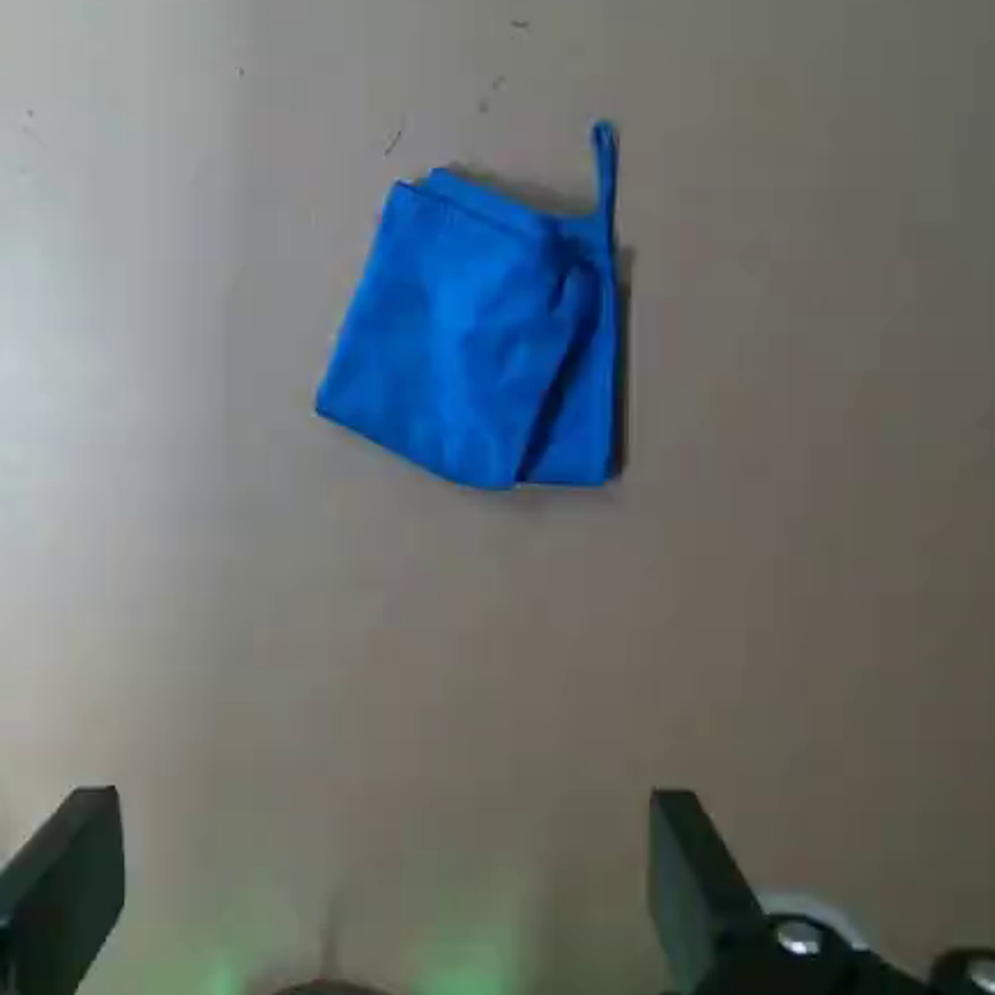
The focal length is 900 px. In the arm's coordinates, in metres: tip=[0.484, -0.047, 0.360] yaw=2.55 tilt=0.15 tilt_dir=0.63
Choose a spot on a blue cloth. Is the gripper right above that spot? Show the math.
Blue cloth: at (475, 348)
Where the gripper would land: (458, 428)
Gap right in the picture ≈ 0.008 m
Gap up in the picture ≈ 0.043 m
Picture right, in the arm's axes = (cos(yaw), sin(yaw)) = (cos(2.55), sin(2.55)) = (-0.830, 0.558)
Picture up, in the arm's axes = (-sin(yaw), cos(yaw)) = (-0.558, -0.830)
Move = gap right × picture right + gap up × picture up = 0.008 × (-0.830, 0.558) + 0.043 × (-0.558, -0.830) = (-0.031, -0.031) m
Goal = tip + move = (0.484, -0.047) + (-0.031, -0.031) = (0.453, -0.078) m
Distance to move = √((-0.031)² + (-0.031)²) = 0.044 m
Lined up (within 0.02 m)? 0.044 ≥ 0.02, so no
